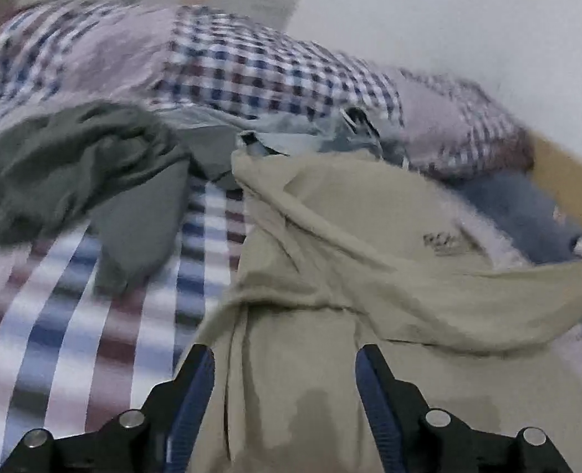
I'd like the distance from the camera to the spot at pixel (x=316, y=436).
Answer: 18.1 centimetres
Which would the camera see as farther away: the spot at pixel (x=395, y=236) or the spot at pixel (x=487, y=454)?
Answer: the spot at pixel (x=395, y=236)
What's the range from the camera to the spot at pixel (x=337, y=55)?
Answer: 94.6 centimetres
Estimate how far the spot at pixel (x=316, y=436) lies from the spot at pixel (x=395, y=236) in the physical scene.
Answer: 30.7 centimetres
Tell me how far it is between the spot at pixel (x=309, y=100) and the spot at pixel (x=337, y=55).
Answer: 29.4 centimetres
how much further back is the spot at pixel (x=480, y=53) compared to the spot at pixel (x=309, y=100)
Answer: 46.6 centimetres
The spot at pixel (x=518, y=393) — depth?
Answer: 29.1 centimetres
